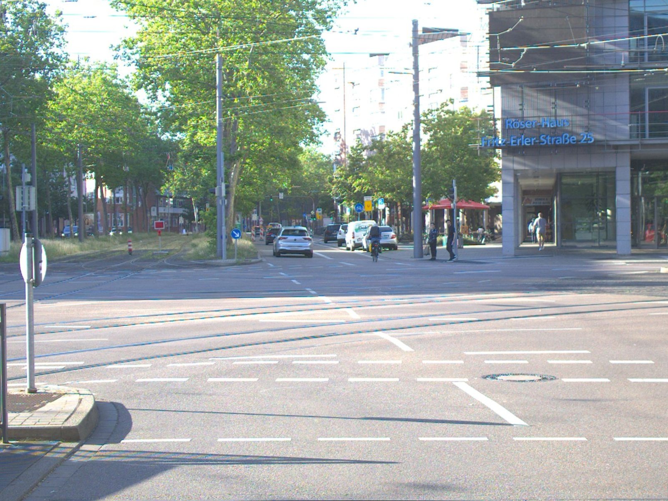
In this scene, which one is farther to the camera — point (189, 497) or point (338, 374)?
point (338, 374)

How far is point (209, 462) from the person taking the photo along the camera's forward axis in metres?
9.29

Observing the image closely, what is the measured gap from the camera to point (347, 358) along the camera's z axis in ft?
54.5

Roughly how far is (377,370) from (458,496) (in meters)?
7.13

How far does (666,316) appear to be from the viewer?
22.9 metres

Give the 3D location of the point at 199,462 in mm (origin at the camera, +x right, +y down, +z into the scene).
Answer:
(-873, 1370, 9323)

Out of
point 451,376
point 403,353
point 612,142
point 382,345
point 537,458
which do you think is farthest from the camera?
point 612,142

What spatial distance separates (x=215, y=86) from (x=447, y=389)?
182ft

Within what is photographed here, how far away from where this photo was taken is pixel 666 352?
56.4 feet

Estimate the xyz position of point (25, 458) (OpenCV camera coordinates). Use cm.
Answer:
(-202, 135, 941)

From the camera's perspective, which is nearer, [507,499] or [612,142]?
[507,499]

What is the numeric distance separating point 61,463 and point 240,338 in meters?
10.7

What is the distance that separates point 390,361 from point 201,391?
11.5ft

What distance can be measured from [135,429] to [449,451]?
254 cm

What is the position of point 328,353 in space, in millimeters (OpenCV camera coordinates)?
(-61, 1236, 17239)

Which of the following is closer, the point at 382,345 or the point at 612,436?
the point at 612,436

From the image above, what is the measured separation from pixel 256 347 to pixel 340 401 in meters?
6.14

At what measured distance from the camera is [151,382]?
14139 mm

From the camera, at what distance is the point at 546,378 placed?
1466 centimetres

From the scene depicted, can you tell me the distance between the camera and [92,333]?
20839mm

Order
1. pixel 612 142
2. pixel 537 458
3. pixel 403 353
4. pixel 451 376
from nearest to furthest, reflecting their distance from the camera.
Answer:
pixel 537 458 → pixel 451 376 → pixel 403 353 → pixel 612 142

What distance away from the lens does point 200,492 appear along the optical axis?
837 cm

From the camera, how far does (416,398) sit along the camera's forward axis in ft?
42.0
